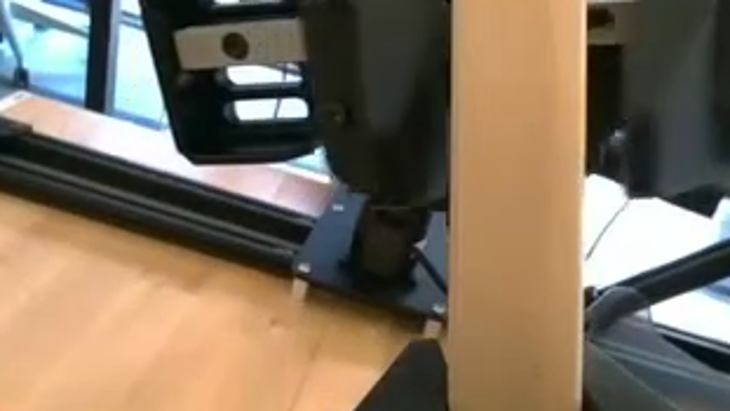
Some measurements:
> Nearer to camera: the surface at column 102, row 344, or the surface at column 318, row 273? Use a full sentence.
Of the two, the surface at column 102, row 344 and the surface at column 318, row 273, the one nearest the camera is the surface at column 102, row 344.
> In this picture, how far from the camera is the tan block at column 515, row 240? Use a full sentence.
Looking through the camera, the tan block at column 515, row 240 is about 8.5 centimetres away.
> Range to the surface at column 163, row 212? Use a full sentence.
The depth at the surface at column 163, row 212 is 64.0 centimetres.
> Need the closer of the surface at column 8, row 85 and the surface at column 78, row 348 to the camera. Use a full sentence.
In this photo, of the surface at column 8, row 85 and the surface at column 78, row 348, the one closer to the camera is the surface at column 78, row 348.
